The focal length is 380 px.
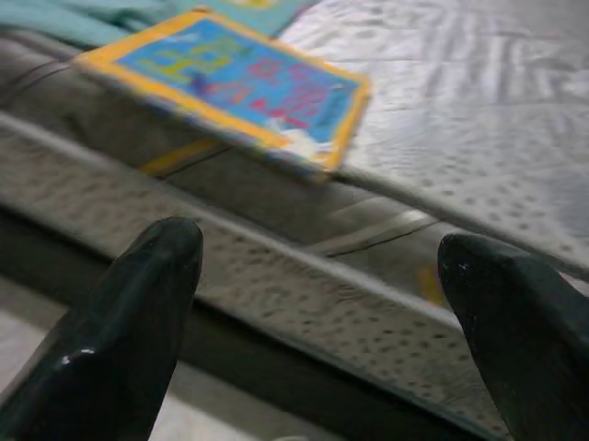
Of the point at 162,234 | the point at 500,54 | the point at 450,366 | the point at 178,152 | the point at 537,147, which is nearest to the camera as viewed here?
the point at 162,234

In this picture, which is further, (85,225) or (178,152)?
(85,225)

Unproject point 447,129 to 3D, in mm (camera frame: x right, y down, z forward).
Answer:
(137, -86, 340)

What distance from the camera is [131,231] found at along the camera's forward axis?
13.62 inches

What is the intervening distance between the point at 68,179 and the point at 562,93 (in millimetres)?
576

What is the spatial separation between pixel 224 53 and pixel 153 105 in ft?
0.33

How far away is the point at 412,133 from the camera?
0.32 m

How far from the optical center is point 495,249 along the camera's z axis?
8.0cm

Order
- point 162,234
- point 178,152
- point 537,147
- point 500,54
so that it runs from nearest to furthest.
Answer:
point 162,234 → point 178,152 → point 537,147 → point 500,54

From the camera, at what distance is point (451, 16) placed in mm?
602

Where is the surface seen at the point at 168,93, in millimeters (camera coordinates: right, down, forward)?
(-88, -88, 253)

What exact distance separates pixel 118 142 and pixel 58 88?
6.1 cm

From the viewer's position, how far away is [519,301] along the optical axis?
6.7 centimetres

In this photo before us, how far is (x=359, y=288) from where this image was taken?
28.2 cm

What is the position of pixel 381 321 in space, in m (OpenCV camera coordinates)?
(0.067, 0.080, 0.301)

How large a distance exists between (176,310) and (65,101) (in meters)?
0.27

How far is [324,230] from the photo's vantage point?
0.27 metres

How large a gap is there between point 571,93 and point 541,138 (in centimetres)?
18.0

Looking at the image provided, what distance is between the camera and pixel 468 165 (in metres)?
0.30

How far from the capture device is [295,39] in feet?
1.31

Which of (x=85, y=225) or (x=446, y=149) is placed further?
(x=85, y=225)

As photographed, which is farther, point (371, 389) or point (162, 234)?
point (371, 389)

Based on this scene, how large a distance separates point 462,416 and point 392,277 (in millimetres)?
189
